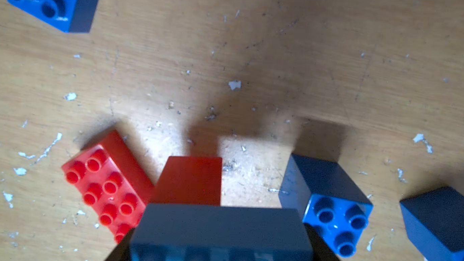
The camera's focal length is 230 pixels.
The straight-line distance between the gripper tips and the light blue long studded brick at <218, 259> is 3cm.
Relative to the jaws, the side-to-side position of the red-orange square brick at <105, 173> is 6cm left.
The forward offset of the red-orange square brick at <105, 173> from the gripper's fingertips along the gripper's axis is 4cm.
